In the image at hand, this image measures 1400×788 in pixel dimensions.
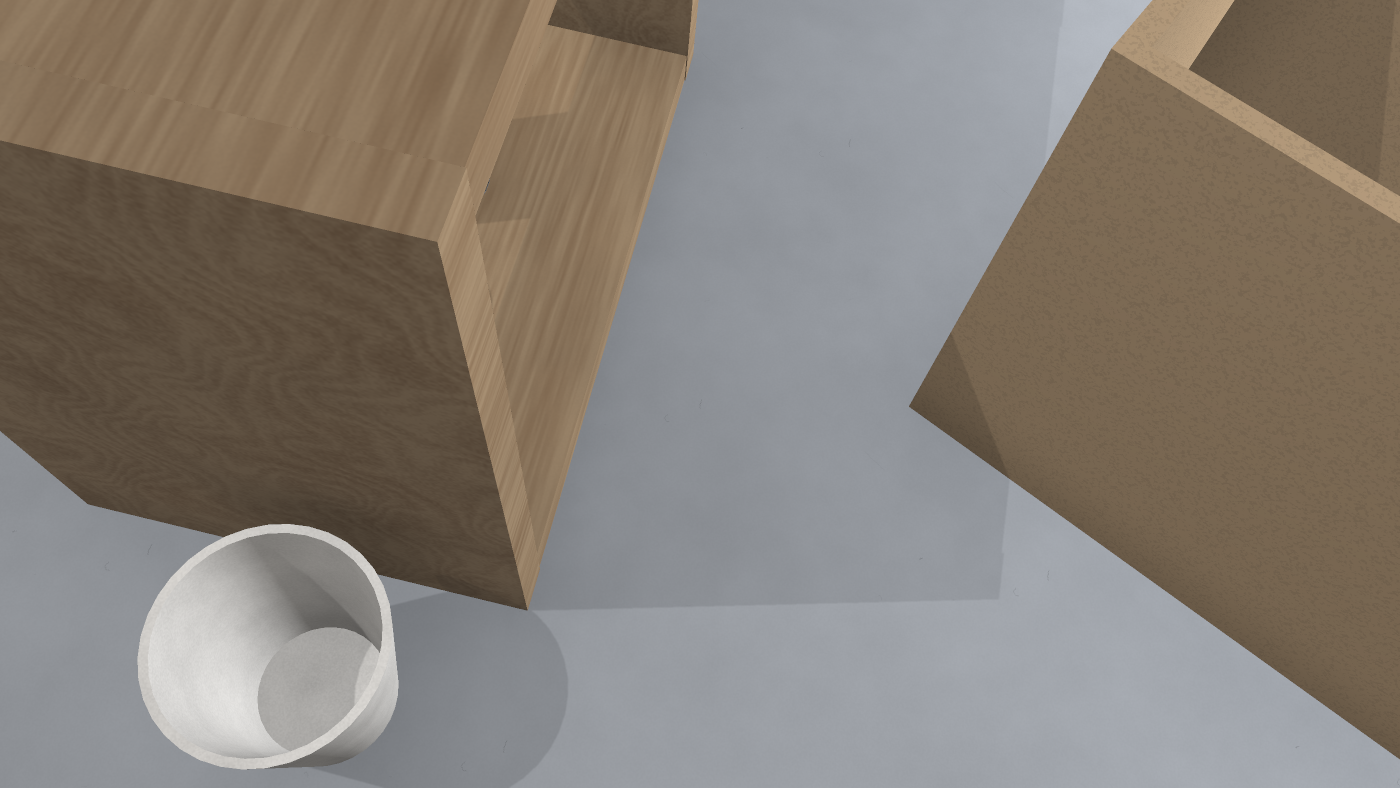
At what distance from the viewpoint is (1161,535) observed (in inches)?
17.22

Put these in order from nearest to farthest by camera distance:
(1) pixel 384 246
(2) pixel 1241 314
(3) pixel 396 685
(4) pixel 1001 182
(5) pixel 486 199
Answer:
1. (1) pixel 384 246
2. (2) pixel 1241 314
3. (3) pixel 396 685
4. (5) pixel 486 199
5. (4) pixel 1001 182

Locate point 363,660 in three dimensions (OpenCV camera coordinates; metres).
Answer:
(-0.126, 0.099, 0.425)

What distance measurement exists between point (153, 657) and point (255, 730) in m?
0.066

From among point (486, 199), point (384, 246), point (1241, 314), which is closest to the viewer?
point (384, 246)

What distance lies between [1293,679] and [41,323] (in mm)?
451

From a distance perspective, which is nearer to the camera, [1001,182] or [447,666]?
[447,666]

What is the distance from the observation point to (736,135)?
0.548 meters

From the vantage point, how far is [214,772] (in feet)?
1.339

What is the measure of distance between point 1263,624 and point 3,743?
46.7cm

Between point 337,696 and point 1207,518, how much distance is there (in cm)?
32.3

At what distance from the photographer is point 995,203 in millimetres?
542

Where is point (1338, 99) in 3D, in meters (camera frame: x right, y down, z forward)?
(0.267, -0.123, 0.476)

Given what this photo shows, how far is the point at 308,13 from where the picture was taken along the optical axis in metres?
0.229

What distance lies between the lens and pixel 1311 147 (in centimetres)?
28.5

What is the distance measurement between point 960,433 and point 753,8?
0.252m

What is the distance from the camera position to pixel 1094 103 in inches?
12.21

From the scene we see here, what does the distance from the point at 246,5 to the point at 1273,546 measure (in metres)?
0.362

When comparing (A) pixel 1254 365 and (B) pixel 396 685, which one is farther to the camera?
(B) pixel 396 685

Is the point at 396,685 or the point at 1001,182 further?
the point at 1001,182

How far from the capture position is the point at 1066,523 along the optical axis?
1.554ft

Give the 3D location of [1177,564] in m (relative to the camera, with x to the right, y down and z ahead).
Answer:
(0.186, 0.067, 0.445)

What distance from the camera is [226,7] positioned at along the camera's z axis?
0.749 feet
